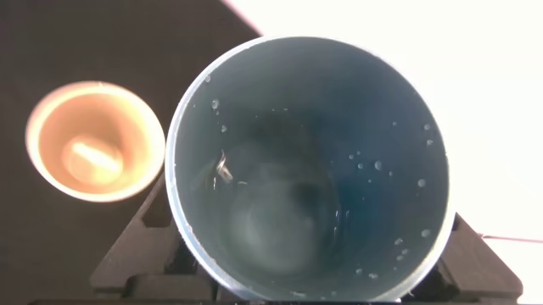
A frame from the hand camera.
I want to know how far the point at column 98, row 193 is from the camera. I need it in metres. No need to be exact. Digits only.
0.20
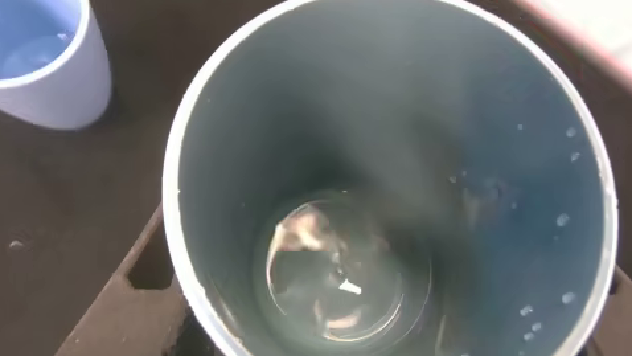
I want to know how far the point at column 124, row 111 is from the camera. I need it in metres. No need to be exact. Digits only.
0.30
